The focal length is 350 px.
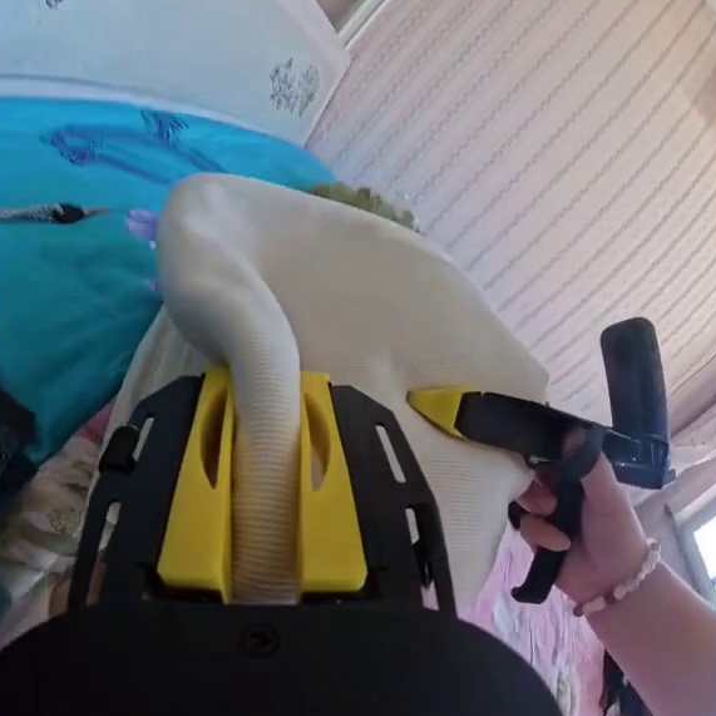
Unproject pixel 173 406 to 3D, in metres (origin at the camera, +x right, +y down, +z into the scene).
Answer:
(-0.050, 0.014, 0.087)

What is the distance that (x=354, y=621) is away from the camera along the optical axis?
0.160 ft

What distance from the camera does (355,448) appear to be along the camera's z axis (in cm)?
8.9

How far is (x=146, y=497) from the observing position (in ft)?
0.209

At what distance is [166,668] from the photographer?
35 mm

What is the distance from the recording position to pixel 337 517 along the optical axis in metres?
0.072

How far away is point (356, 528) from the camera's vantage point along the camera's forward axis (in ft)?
0.231

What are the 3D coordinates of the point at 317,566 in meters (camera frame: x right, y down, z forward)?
(-0.006, 0.041, 0.062)

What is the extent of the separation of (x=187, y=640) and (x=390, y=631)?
33 millimetres

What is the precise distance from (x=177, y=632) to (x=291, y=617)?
0.73 inches

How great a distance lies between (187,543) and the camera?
0.191ft

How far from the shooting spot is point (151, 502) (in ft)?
0.206

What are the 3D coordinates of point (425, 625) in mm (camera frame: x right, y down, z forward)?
(14, 44, 50)

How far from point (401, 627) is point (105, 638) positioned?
0.049 metres

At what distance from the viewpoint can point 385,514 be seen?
7.5 cm
